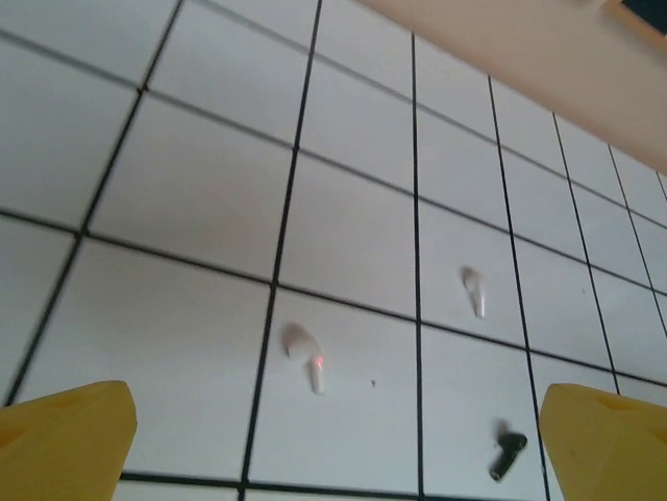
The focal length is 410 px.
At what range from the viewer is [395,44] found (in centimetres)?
38.7

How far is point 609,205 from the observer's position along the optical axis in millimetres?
451

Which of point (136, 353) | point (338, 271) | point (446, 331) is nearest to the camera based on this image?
point (136, 353)

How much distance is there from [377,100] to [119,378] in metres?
0.275

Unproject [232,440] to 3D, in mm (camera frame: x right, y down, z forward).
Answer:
(-46, 88, 193)

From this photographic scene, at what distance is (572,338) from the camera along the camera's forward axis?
33.4 cm

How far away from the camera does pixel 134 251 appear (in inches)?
8.15

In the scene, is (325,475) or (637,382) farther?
(637,382)

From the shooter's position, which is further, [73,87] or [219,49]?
[219,49]

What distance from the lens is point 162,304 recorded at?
0.203 meters

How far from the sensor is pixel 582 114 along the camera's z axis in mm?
491

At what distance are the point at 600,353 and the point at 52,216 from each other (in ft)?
1.320

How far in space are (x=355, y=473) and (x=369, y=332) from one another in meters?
0.077

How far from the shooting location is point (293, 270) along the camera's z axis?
243 mm

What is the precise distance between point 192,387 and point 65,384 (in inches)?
2.05

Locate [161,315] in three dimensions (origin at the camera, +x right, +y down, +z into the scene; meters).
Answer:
(-0.083, 0.031, 0.200)

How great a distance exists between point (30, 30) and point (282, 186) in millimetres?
163

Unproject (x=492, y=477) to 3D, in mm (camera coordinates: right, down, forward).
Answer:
(98, 136, 248)

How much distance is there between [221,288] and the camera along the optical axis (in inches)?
8.63

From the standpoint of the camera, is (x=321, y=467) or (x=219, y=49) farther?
(x=219, y=49)

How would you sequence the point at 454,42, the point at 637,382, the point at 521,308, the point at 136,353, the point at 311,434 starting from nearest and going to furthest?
the point at 136,353 < the point at 311,434 < the point at 521,308 < the point at 637,382 < the point at 454,42

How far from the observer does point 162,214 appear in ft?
0.724
